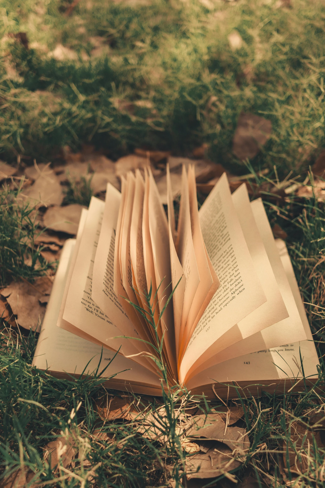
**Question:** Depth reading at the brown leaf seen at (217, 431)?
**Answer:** Around 0.290 meters

